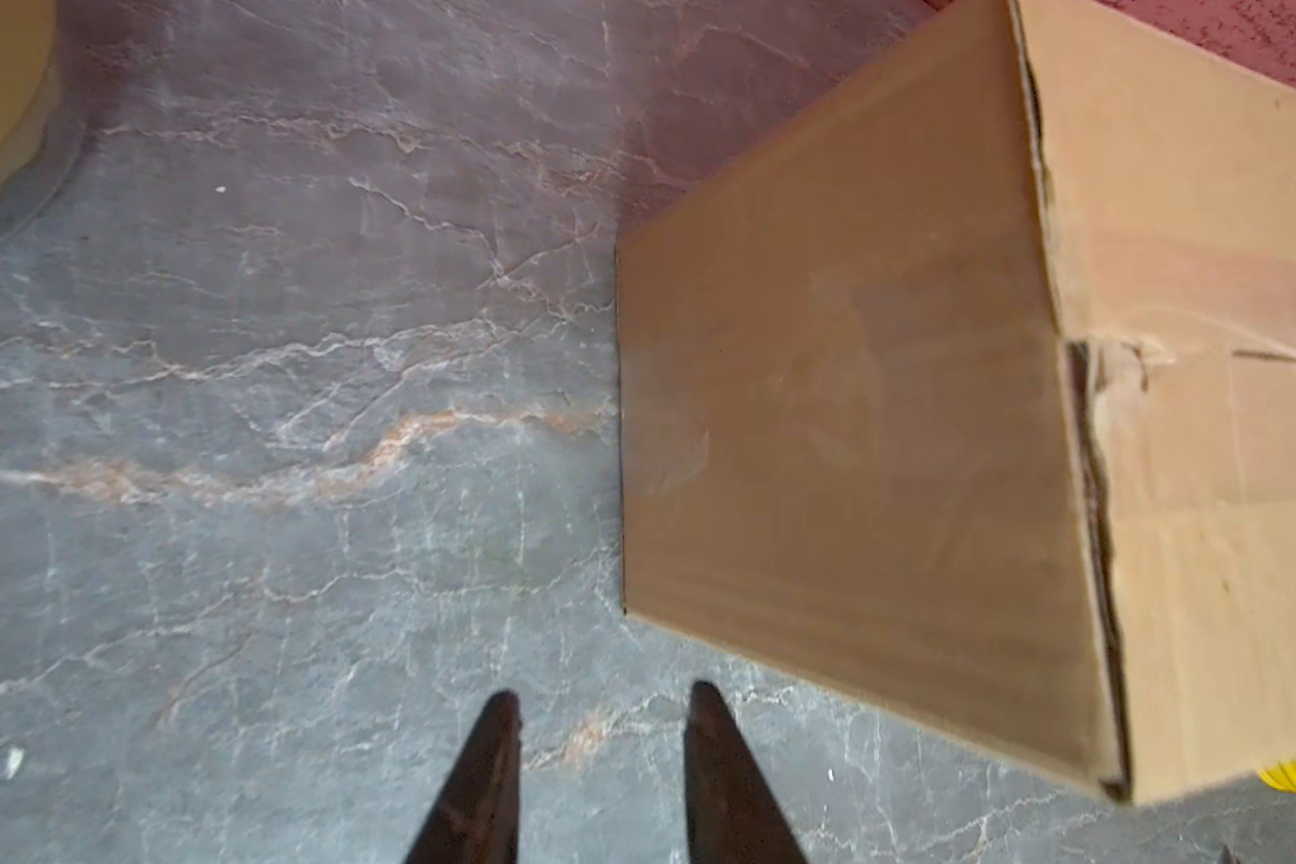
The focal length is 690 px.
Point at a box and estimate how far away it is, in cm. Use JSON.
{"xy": [1098, 455], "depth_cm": 10.9}
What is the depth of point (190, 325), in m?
0.205
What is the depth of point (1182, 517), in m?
0.116
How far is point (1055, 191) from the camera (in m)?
0.115
